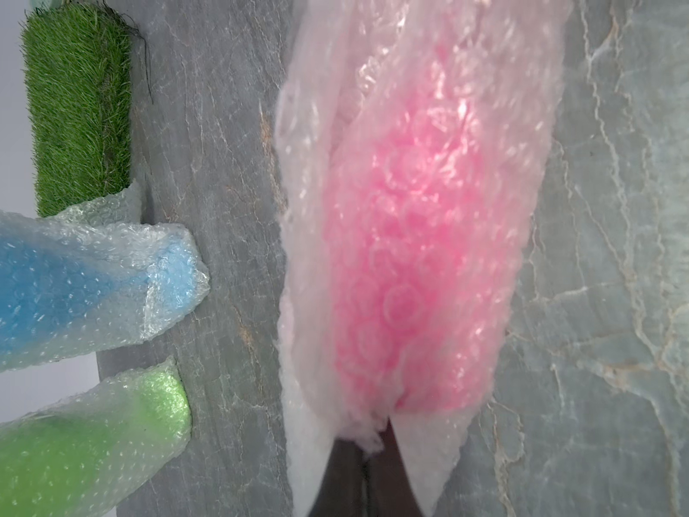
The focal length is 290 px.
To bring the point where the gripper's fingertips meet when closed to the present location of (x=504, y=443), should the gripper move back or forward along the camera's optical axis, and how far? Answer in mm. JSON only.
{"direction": "forward", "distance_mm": 63}

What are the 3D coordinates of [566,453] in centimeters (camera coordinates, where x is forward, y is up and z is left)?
(14.3, -9.3, -11.3)

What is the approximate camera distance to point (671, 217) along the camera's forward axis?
0.373 ft

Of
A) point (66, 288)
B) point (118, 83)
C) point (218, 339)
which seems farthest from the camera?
point (118, 83)

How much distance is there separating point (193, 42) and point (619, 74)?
0.317 metres

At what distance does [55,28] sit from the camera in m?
0.327

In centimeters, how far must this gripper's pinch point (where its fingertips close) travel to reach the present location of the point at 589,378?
12.0

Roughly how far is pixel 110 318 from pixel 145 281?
39 mm

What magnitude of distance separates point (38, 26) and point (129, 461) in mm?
451

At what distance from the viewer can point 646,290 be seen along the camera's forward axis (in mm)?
120

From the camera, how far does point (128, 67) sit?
0.333 meters

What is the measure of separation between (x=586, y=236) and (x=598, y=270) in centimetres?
1.6

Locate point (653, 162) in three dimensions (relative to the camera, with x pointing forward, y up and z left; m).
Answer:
(0.115, 0.038, -0.130)

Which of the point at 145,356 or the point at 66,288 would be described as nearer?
the point at 66,288

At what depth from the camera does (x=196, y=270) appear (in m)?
0.287

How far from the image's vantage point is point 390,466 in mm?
67

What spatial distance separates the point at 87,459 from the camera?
24.7 cm

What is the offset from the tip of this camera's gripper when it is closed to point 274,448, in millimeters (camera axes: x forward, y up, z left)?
(169, -110, 67)

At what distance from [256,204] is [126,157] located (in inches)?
8.57

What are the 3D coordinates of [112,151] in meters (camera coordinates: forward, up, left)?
(0.338, 0.113, 0.260)

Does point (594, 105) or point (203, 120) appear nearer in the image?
point (594, 105)

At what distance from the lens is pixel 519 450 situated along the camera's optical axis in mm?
155

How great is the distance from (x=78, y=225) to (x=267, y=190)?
15.8 centimetres

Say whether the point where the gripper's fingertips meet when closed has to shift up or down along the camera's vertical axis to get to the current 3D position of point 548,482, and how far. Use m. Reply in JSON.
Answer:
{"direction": "down", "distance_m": 0.061}

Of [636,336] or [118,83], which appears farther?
[118,83]

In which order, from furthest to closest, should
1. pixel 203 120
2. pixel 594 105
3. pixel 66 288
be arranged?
1. pixel 203 120
2. pixel 66 288
3. pixel 594 105

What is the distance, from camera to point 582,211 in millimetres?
129
